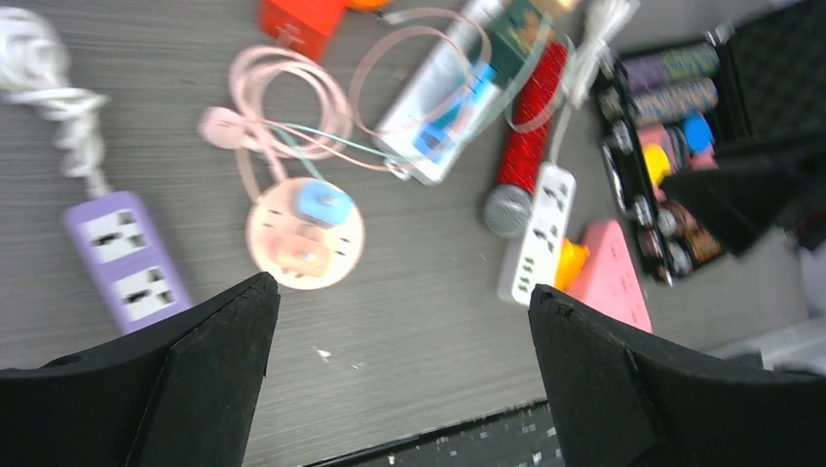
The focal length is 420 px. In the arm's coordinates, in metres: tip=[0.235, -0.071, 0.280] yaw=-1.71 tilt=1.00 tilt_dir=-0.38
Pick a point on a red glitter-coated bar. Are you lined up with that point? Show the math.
Red glitter-coated bar: pixel (523, 156)
Going straight down, the gripper lands at: (312, 276)
Gap right in the picture ~ 0.220 m
Gap up in the picture ~ 0.131 m
Picture right, in the arm's axes = (cos(yaw), sin(yaw)) = (cos(-1.71), sin(-1.71)) = (-0.139, -0.990)
Picture up, in the arm's axes = (-sin(yaw), cos(yaw)) = (0.990, -0.139)
Move = gap right * picture right + gap up * picture up = 0.220 * (-0.139, -0.990) + 0.131 * (0.990, -0.139) = (0.099, -0.236) m
Goal = tip + move = (0.235, -0.071) + (0.099, -0.236) = (0.334, -0.307) m
Length of the move = sqrt(0.099**2 + (-0.236)**2) = 0.256 m
Lined up (within 0.02 m)? 0.256 >= 0.02, so no
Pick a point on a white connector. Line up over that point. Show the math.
White connector: pixel (535, 250)
Going straight down, the gripper lands at: (312, 276)
Gap right in the picture ~ 0.238 m
Gap up in the picture ~ 0.029 m
Picture right, in the arm's axes = (cos(yaw), sin(yaw)) = (cos(-1.71), sin(-1.71)) = (-0.139, -0.990)
Picture up, in the arm's axes = (-sin(yaw), cos(yaw)) = (0.990, -0.139)
Move = gap right * picture right + gap up * picture up = 0.238 * (-0.139, -0.990) + 0.029 * (0.990, -0.139) = (-0.004, -0.240) m
Goal = tip + move = (0.235, -0.071) + (-0.004, -0.240) = (0.231, -0.311) m
Length of the move = sqrt((-0.004)**2 + (-0.240)**2) = 0.240 m
Lined up before the move (within 0.02 m)? 0.240 >= 0.02, so no
